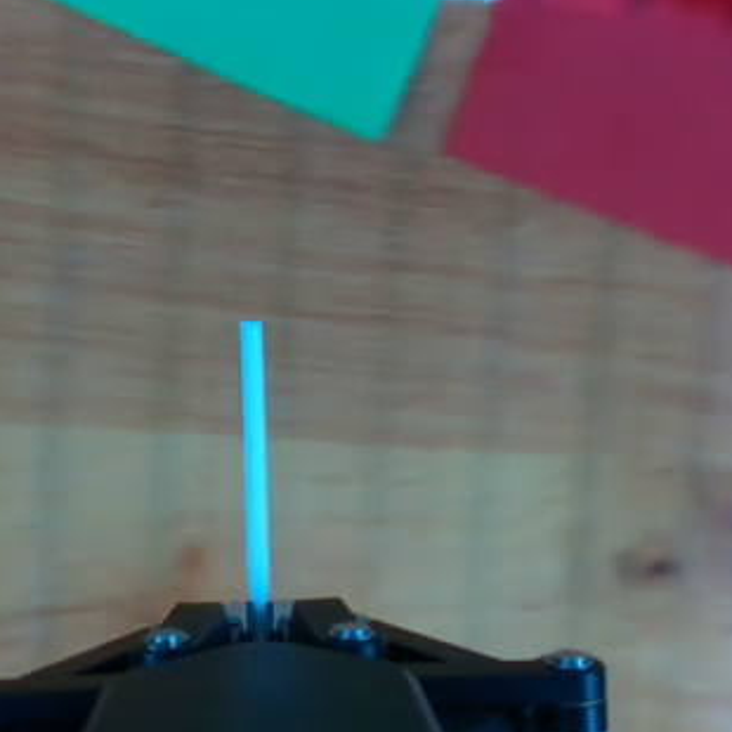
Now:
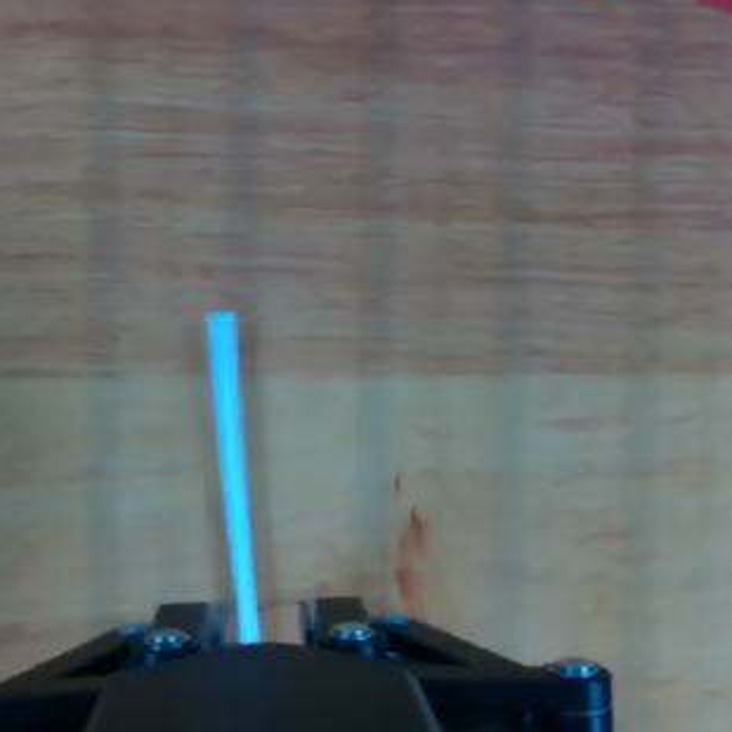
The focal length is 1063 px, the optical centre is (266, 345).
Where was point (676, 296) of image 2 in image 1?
[409, 385]
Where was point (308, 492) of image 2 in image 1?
[98, 520]
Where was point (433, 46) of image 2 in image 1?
[226, 167]
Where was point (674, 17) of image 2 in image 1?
[426, 160]
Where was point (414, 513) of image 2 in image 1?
[194, 545]
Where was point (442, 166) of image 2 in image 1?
[228, 266]
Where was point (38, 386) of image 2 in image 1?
out of view
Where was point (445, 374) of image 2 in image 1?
[217, 433]
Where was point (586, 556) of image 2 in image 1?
[321, 585]
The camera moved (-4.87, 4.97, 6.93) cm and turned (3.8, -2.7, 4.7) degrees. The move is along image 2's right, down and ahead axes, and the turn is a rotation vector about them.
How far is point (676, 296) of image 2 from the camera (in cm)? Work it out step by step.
Match in image 1: (409, 385)
Lens distortion: small
Without the rotation = (409, 385) rotated by (-3.8, 2.7, -4.7) degrees = (467, 442)
Parallax in x = 467 − 676 = -209 px
Pixels from centre = 467 − 266 = 201 px
Depth = (focal length × move right − pixels from centre × move ahead) / parallax = (1063 × (-4.87) − 201 × 6.93) / (-209) = (-5176.81 − 1392.93) / (-209) = -6569.74 / (-209) = 31.4 cm
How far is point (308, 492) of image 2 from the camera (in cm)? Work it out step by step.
Match in image 1: (98, 520)
Lens distortion: small
Without the rotation = (98, 520) rotated by (-3.8, 2.7, -4.7) degrees = (165, 603)
Parallax in x = 165 − 308 = -143 px
Pixels from centre = 165 − 266 = -101 px
Depth = (focal length × move right − pixels from centre × move ahead) / parallax = (1063 × (-4.87) − (-101) × 6.93) / (-143) = (-5176.81 − (-699.93)) / (-143) = -4476.88 / (-143) = 31.3 cm
